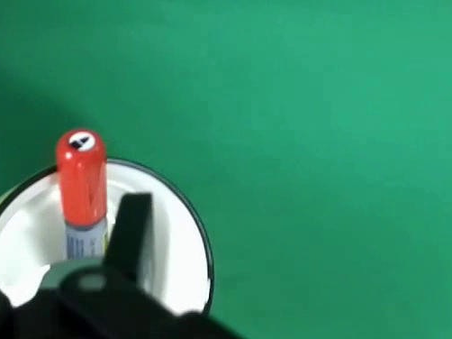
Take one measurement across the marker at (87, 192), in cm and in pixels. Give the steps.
Physical size ≈ 1.6 cm
Edge pixels: (61, 195), (106, 191)
Apparent size = √((106 − 61)² + (195 − 191)²) = 45 px
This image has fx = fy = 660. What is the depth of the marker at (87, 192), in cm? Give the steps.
Distance = focal length × physical size ÷ apparent size = 660 × 1.6 ÷ 45 = 23.5 cm
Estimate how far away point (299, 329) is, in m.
0.38
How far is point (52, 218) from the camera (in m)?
0.26
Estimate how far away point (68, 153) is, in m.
0.23
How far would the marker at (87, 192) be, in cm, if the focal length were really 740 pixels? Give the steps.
Distance = focal length × physical size ÷ apparent size = 740 × 1.6 ÷ 45 = 26.3 cm
